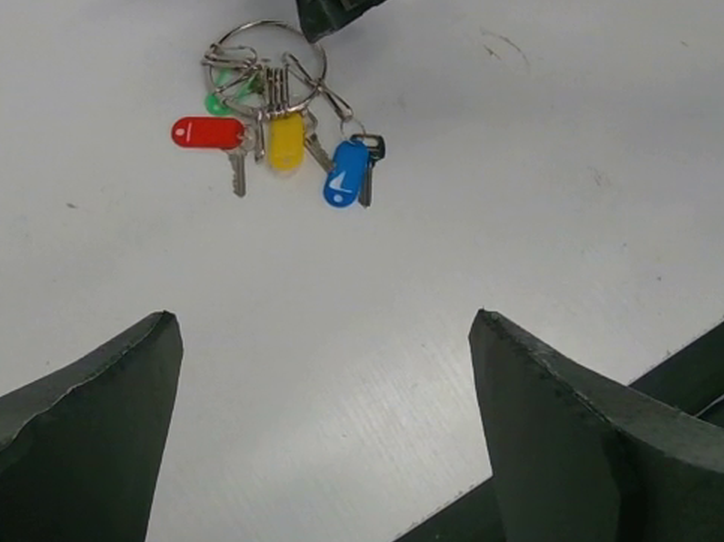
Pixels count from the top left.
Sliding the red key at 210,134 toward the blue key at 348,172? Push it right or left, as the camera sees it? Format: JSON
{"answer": "right"}

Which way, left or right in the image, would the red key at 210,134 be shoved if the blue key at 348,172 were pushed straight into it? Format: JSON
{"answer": "left"}

